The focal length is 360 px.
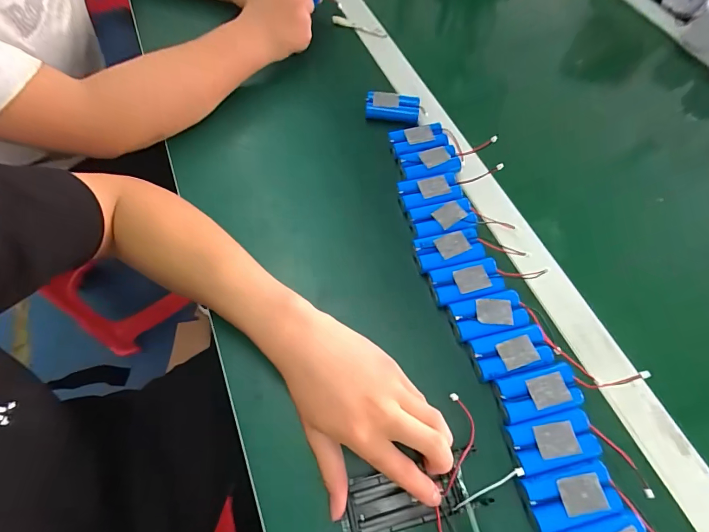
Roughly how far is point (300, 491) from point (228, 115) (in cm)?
45.6

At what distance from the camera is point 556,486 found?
0.889 feet

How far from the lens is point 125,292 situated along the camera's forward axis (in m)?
1.06

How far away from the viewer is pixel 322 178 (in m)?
0.53

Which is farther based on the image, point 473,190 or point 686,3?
point 686,3

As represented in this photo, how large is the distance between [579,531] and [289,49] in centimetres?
59.7

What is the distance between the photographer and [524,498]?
0.27 m

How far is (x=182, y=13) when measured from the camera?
596 mm

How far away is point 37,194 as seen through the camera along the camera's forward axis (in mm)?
271

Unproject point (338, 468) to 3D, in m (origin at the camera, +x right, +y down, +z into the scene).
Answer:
(-0.012, 0.151, 0.273)

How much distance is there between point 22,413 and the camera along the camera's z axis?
25.8 centimetres

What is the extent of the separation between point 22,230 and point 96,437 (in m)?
0.19

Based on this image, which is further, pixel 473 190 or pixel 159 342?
pixel 159 342

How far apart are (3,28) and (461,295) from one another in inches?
22.35

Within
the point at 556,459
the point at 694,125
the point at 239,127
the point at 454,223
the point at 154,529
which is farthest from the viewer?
the point at 694,125

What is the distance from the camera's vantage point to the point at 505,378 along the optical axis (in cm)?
30.7

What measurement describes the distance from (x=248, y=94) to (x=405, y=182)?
24.9 cm

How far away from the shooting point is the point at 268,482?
0.30m

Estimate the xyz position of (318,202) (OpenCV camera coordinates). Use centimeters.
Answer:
(-5.6, -9.7, 55.7)

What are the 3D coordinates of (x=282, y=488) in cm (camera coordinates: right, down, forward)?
(-5.9, 18.1, 29.6)

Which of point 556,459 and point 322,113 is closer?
point 556,459

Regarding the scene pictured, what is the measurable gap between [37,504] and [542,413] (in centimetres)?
37.7

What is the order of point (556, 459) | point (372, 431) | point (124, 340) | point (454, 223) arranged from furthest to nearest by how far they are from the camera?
point (124, 340) → point (454, 223) → point (556, 459) → point (372, 431)
